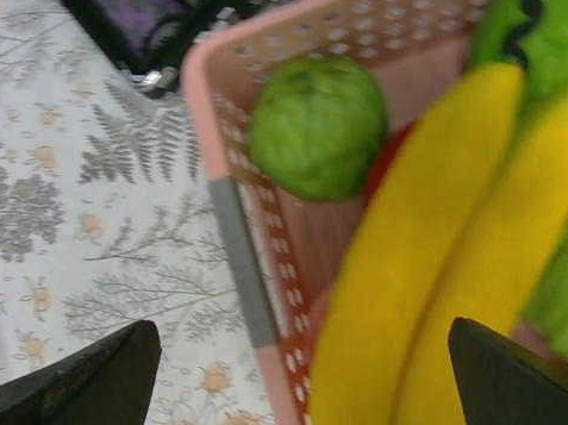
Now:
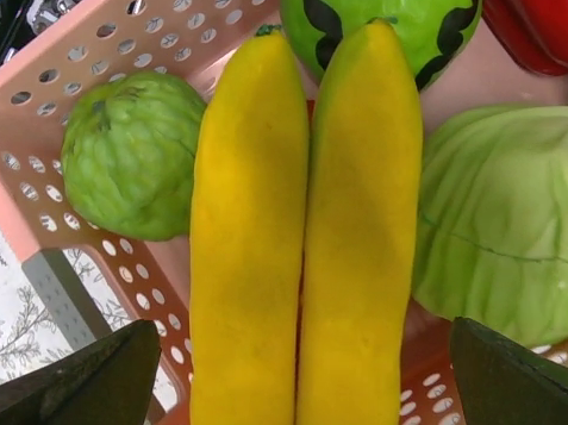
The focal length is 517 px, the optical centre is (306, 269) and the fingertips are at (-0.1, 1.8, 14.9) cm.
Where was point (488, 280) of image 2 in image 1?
out of view
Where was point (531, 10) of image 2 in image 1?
out of view
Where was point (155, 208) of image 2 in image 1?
[322, 171]
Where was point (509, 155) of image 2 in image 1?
out of view
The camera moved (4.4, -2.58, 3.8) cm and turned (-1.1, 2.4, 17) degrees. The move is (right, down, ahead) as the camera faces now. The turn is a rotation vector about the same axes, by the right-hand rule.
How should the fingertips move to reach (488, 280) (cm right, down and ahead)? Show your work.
Same point in image 1: out of view, so can't triangulate
Depth by eye ≈ 16.5 cm
Right of the camera = (x - centre x) × depth / focal length = (488 - 306) × 16.5 / 517 = 5.8 cm
Down from the camera = (y - centre y) × depth / focal length = (280 - 269) × 16.5 / 517 = 0.4 cm
Offset = (right, down, depth) - fingertips = (5.8, 0.4, 16.5) - (-0.1, 1.8, 14.9) = (5.9, -1.4, 1.6) cm
Between the fingers? no
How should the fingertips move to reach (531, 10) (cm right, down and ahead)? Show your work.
Same point in image 1: out of view, so can't triangulate
Depth by eye ≈ 20.2 cm
Right of the camera ≈ 8.9 cm
Down from the camera ≈ -10.3 cm
Offset = (right, down, depth) - fingertips = (8.9, -10.3, 20.2) - (-0.1, 1.8, 14.9) = (9.0, -12.1, 5.3) cm
Between the fingers? no
